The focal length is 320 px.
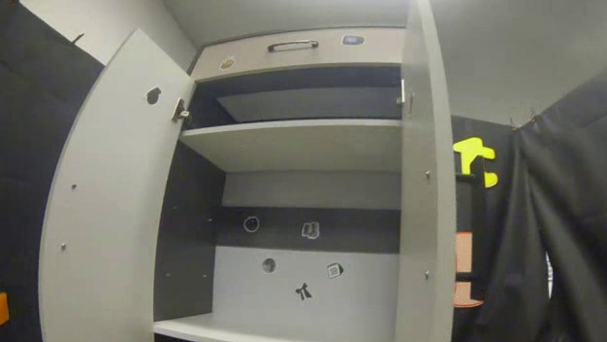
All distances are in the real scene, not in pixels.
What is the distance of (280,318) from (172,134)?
1.851 ft

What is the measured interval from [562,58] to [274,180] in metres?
1.417

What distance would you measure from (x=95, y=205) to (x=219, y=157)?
1.377 ft

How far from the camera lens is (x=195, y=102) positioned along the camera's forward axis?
2.315 feet

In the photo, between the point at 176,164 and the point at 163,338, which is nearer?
the point at 163,338

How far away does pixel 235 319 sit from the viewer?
2.372ft

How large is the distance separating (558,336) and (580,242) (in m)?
0.397

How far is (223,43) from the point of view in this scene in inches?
30.21

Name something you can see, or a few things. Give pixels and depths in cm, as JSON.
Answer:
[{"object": "cabinet", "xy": [303, 147], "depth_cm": 71.9}]

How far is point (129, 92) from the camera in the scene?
0.480 metres

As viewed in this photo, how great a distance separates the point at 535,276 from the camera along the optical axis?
87.3cm

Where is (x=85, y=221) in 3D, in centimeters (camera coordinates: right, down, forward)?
(-33.1, 5.6, 37.7)

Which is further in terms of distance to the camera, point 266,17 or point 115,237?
point 266,17

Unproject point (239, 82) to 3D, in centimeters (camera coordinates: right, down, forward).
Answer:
(-16.0, -25.2, 72.3)

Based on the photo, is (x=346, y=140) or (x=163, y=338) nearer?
(x=163, y=338)

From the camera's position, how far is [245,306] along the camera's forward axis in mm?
734

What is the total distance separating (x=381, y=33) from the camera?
66.5 centimetres

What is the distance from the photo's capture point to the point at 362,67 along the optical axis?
2.098 ft
